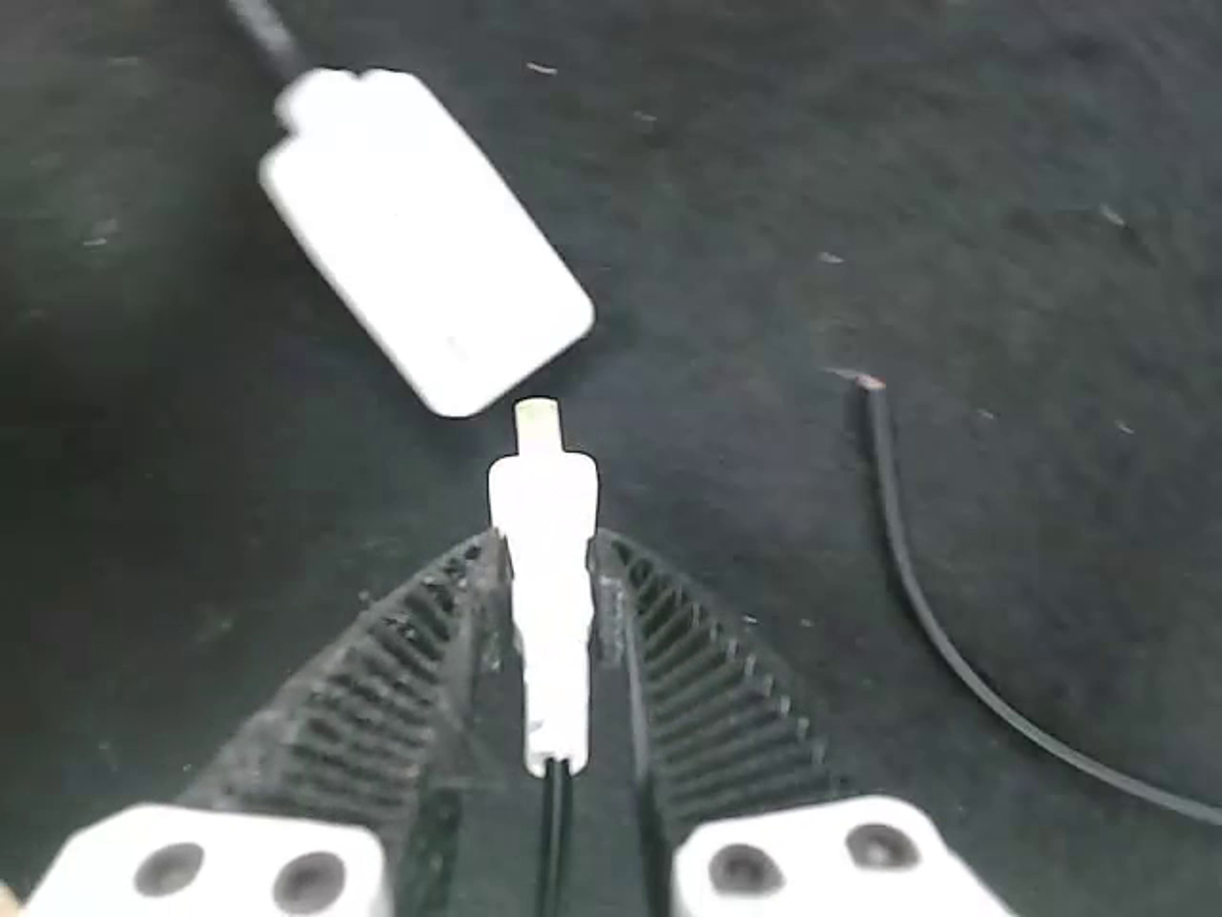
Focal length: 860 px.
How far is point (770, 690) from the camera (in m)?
0.094
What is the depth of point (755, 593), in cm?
16.4
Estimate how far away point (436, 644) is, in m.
0.102
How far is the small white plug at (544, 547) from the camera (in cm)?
12.4
